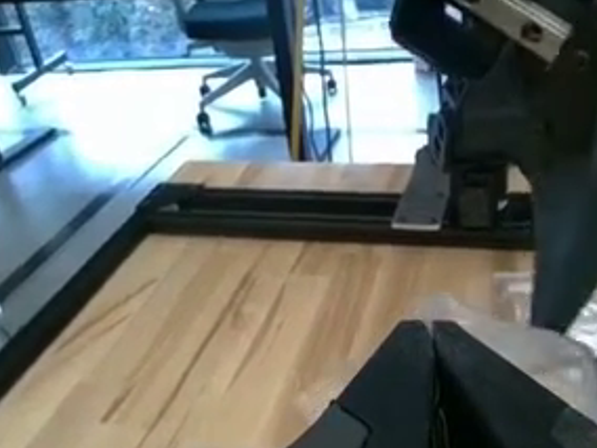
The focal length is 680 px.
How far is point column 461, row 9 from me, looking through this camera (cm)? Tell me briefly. Along the camera's viewing axis, point column 461, row 9 is 19.0 centimetres out.
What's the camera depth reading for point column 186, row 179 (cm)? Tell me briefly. The depth of point column 186, row 179 is 87.0 centimetres.
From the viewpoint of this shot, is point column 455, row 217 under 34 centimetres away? no
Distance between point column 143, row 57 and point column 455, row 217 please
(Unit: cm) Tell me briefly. Measured in 3D, the distance from point column 143, row 57 to point column 455, row 217 is 337.2 centimetres.
